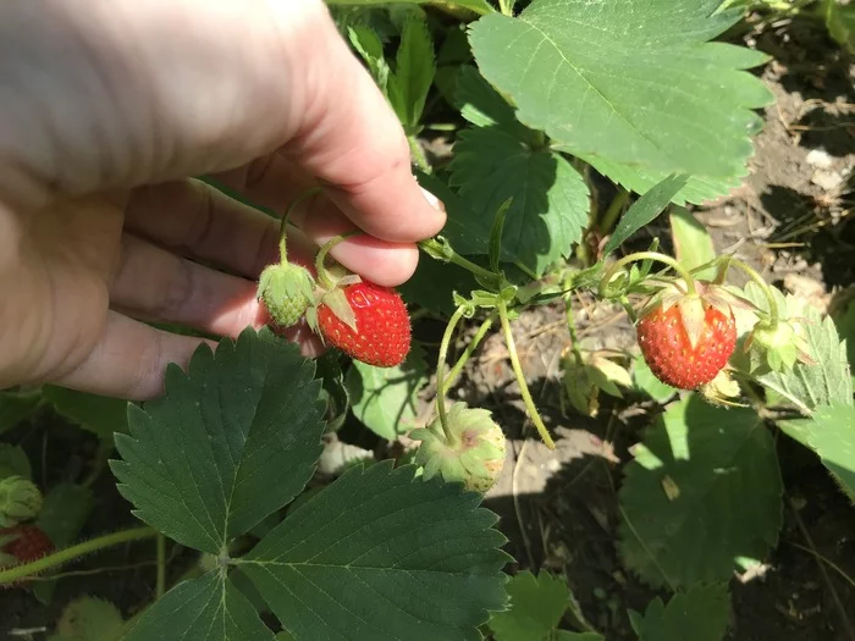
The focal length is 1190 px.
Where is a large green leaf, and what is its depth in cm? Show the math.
Pixel: (224, 441)
Endpoints: (148, 521), (299, 355)
Apparent size = √((299 - 148)² + (521 - 355)²) = 224 px
True size ≈ 5.8 cm
Distance from the camera = focal length · true size / apparent size = 1190 · 5.8 / 224 = 30.8 cm
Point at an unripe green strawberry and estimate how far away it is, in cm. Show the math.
Pixel: (463, 448)
Endpoints: (411, 437), (503, 454)
Apparent size = √((503 - 411)² + (454 - 437)²) = 94 px
True size ≈ 2.4 cm
Distance from the camera = focal length · true size / apparent size = 1190 · 2.4 / 94 = 30.4 cm
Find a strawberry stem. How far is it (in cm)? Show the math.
Pixel: (522, 375)
Endpoints: (496, 297), (550, 448)
Apparent size = √((550 - 496)² + (448 - 297)²) = 160 px
True size ≈ 4.2 cm
Distance from the camera = focal length · true size / apparent size = 1190 · 4.2 / 160 = 31.2 cm
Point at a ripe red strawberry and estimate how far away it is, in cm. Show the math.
Pixel: (682, 349)
Endpoints: (639, 344), (734, 346)
Apparent size = √((734 - 639)² + (346 - 344)²) = 95 px
True size ≈ 2.4 cm
Distance from the camera = focal length · true size / apparent size = 1190 · 2.4 / 95 = 30.1 cm
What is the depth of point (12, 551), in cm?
37.5
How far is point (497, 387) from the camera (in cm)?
40.5
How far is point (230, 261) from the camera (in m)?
0.353
